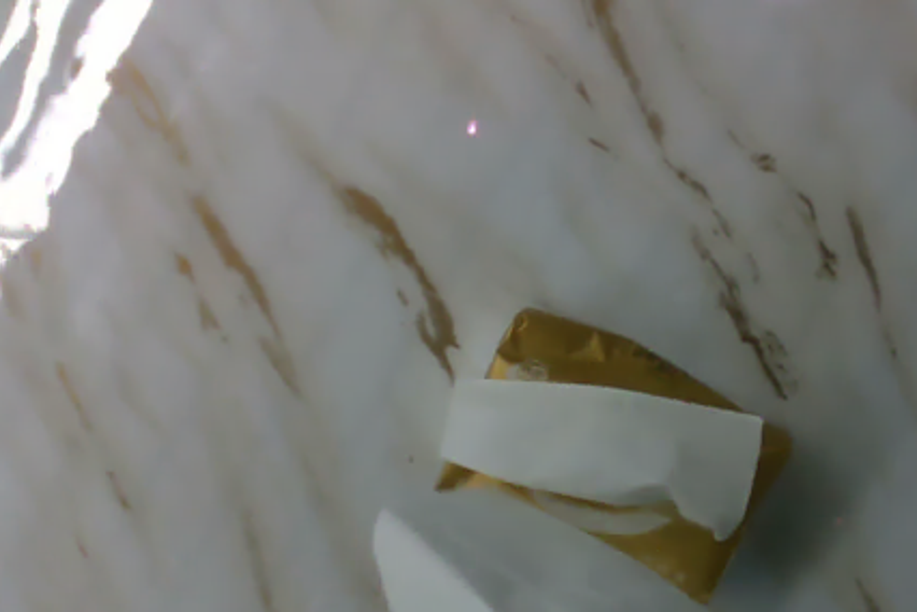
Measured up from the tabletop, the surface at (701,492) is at 0.061m.
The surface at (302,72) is 0.000m above the tabletop.
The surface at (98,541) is 0.000m above the tabletop.
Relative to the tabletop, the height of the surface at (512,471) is 0.063m.
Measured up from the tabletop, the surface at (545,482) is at 0.063m.
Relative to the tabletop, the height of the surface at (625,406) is 0.055m.
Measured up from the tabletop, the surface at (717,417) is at 0.056m.
